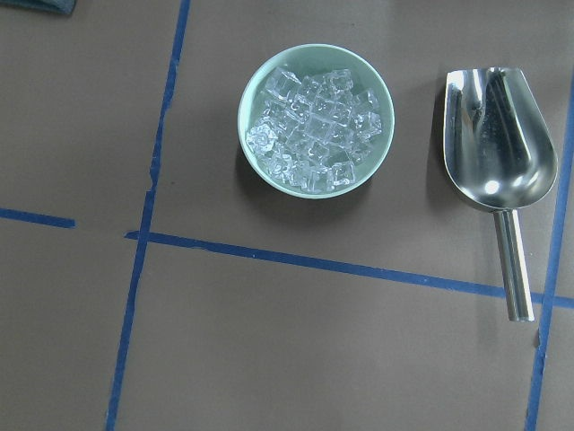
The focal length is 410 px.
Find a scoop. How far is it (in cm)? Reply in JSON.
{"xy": [500, 161], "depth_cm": 38.0}
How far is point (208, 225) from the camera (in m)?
0.415
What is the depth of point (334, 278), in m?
0.407
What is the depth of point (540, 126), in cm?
37.2
